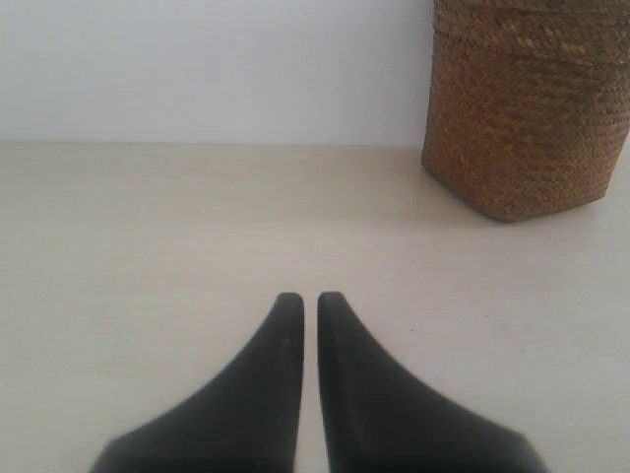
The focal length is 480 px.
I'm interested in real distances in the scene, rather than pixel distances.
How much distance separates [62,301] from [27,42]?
1.202ft

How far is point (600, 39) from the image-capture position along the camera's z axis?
1.294ft

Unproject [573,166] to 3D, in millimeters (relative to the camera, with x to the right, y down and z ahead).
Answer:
(253, -47, 476)

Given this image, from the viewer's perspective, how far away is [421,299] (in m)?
0.42

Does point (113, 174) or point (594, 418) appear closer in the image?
point (594, 418)

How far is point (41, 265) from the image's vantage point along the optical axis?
0.44 metres

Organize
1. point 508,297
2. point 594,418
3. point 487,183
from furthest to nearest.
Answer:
point 487,183
point 508,297
point 594,418

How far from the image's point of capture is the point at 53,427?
304 millimetres

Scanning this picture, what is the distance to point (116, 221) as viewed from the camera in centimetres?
50.7

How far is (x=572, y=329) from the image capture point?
0.40 m

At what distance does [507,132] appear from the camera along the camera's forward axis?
465mm

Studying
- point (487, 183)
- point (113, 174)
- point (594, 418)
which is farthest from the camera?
point (113, 174)

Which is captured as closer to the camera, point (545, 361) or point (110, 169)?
point (545, 361)

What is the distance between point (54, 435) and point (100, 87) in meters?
0.46

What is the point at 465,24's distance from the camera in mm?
445

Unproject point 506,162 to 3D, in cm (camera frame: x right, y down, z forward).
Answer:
(19.0, -5.2, 47.9)

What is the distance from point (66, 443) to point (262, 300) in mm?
170

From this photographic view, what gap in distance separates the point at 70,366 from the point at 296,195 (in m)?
0.30

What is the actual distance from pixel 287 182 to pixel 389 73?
0.642 feet

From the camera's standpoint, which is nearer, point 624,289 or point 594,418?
point 594,418

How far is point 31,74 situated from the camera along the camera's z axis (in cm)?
61.4

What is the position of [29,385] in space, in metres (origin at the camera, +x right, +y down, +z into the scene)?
(-0.191, 0.115, 0.330)

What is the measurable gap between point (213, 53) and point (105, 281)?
32.0 cm
